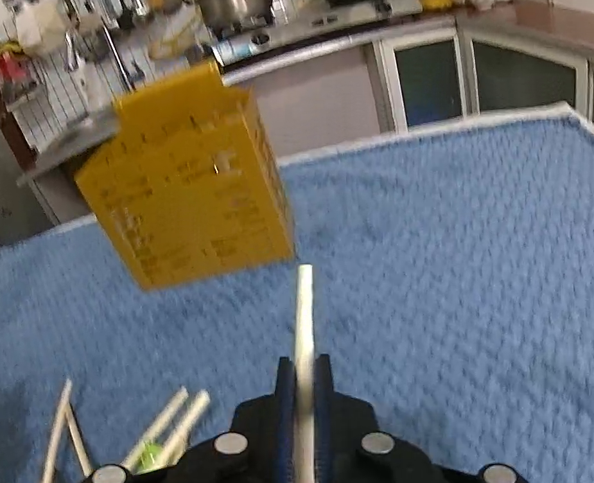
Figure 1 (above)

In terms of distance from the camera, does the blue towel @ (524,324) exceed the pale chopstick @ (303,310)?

yes

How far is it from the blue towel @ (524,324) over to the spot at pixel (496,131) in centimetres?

28.1 cm

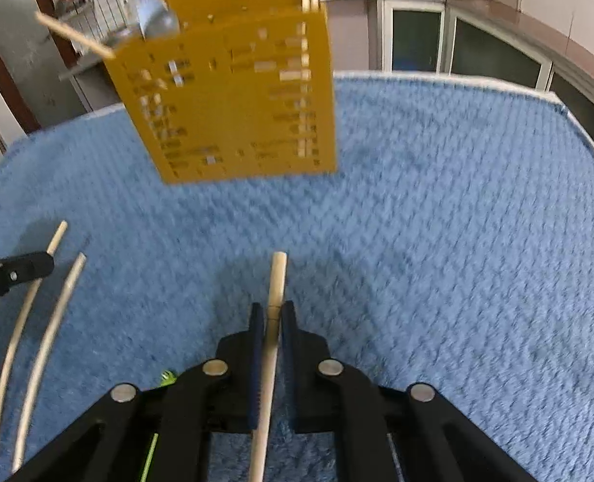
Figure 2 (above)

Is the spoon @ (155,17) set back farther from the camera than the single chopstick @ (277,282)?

yes

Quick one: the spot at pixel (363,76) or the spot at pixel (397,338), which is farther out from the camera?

the spot at pixel (363,76)

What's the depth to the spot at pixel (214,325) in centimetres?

16.8 cm

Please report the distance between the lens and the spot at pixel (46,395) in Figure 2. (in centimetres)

13.8 cm

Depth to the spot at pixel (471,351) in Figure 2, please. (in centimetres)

14.2 cm

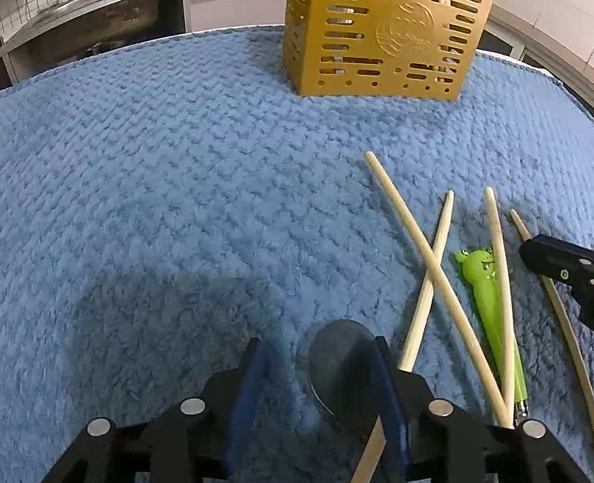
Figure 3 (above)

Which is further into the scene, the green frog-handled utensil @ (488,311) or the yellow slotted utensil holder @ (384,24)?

the yellow slotted utensil holder

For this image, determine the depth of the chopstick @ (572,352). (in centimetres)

12.2 cm

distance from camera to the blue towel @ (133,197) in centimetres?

16.4 cm

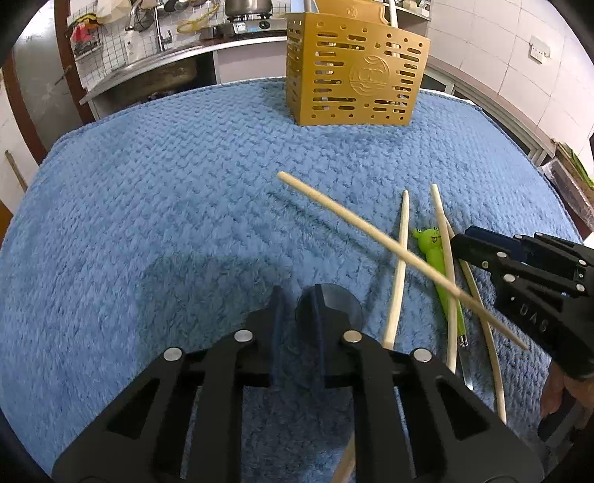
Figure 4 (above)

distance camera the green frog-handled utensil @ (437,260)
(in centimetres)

13.3 cm

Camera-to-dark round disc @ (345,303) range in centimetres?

11.6 cm

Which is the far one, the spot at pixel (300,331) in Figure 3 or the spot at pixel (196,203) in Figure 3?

the spot at pixel (196,203) in Figure 3

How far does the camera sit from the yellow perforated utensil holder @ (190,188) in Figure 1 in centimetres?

29.0 cm

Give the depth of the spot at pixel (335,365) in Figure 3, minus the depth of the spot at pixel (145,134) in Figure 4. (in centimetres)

-11.2 cm

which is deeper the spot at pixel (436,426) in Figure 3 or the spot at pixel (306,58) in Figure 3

the spot at pixel (306,58) in Figure 3

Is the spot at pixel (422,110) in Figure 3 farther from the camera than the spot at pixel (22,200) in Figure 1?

no

